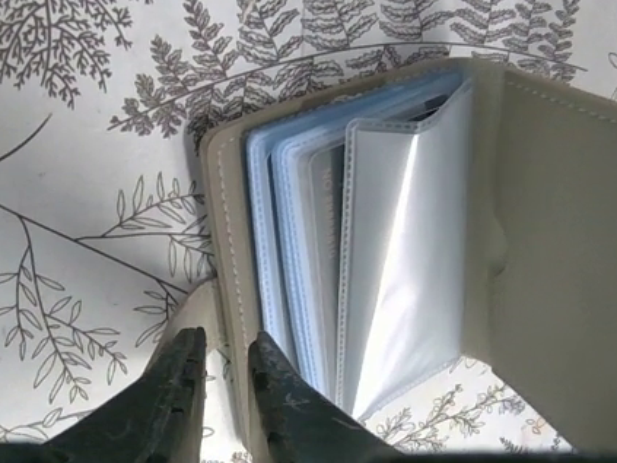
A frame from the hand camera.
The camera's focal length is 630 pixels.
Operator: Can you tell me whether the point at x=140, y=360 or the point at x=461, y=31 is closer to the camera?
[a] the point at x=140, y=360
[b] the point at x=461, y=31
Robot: a
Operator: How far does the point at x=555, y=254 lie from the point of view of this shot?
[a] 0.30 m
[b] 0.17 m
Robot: b
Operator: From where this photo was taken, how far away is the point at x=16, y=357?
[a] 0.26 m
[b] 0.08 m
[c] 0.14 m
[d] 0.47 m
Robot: c
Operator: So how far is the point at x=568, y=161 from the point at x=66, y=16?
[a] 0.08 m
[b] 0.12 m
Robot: b
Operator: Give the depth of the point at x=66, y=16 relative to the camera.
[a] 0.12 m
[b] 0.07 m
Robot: a
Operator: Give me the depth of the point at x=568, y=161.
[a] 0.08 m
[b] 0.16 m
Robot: b
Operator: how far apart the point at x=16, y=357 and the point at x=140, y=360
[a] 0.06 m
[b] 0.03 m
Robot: b
